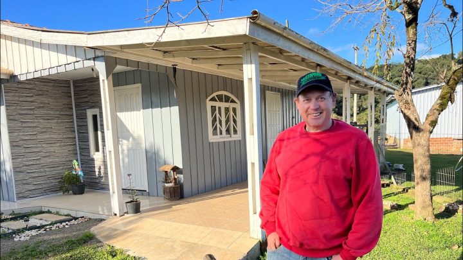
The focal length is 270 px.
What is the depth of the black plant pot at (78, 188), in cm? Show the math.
Endpoints: (70, 188), (85, 188)
True size ≈ 30.9 cm
Size in the image = 85 - 70 = 15 px
Distance from the camera = focal length · true size / size in the image = 270 · 30.9 / 15 = 556.2 cm
